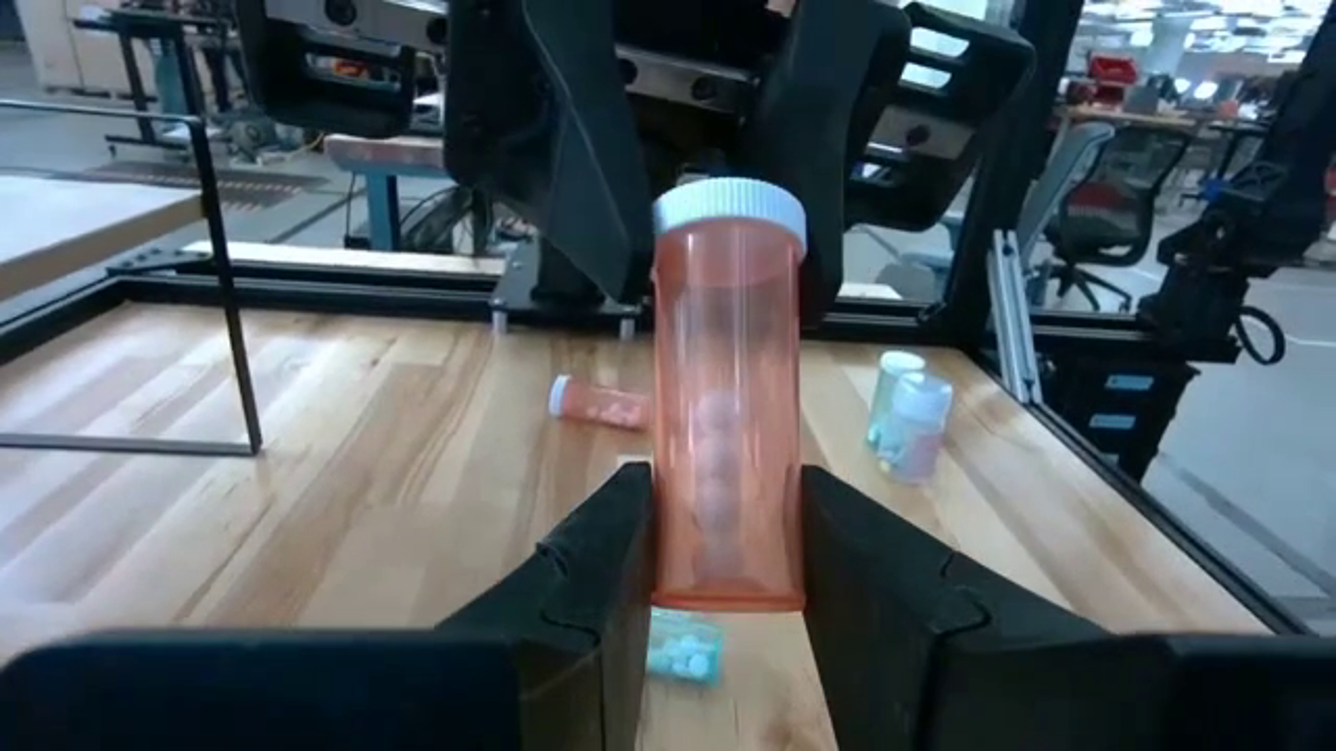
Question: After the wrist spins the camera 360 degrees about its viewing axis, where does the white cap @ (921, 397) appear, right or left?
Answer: right

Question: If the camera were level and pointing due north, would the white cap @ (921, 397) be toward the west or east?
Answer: east

